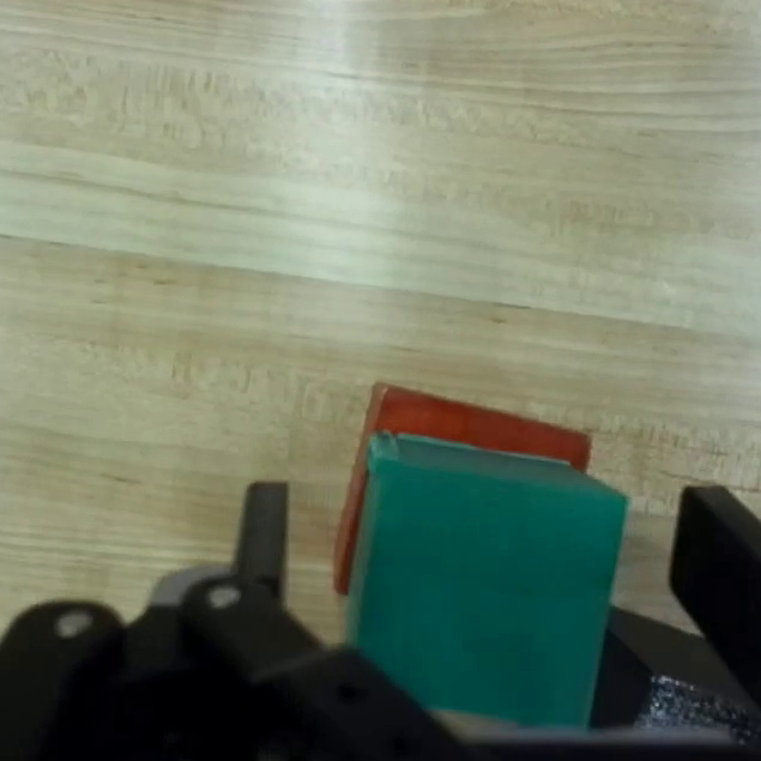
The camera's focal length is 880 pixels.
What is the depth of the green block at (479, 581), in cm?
16.3
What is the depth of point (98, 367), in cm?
25.4
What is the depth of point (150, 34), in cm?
24.7
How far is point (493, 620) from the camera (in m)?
0.164
